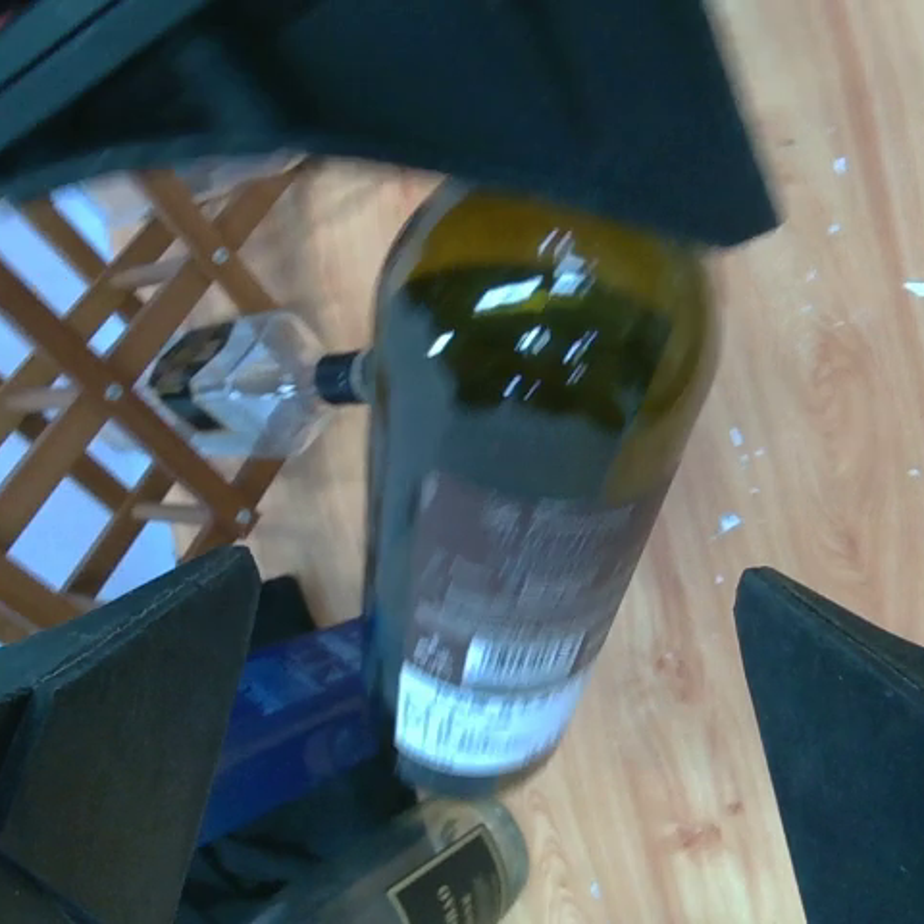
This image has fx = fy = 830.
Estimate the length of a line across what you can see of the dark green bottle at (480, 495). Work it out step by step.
Real size ≈ 6.5 cm
Endpoints: (370, 467), (646, 538)
Apparent size = √((646 - 370)² + (538 - 467)²) = 285 px
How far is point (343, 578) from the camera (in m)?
0.57
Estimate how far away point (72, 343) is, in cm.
40.6
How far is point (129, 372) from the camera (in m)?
0.43
